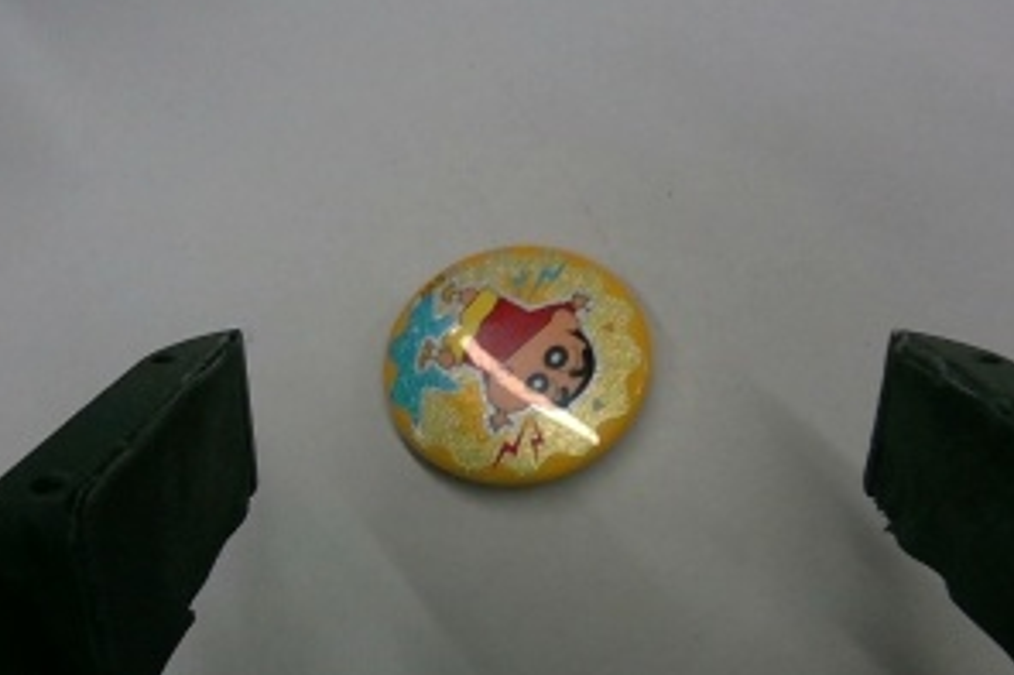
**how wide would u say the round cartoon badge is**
42 mm.

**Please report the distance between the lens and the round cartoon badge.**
117 mm.

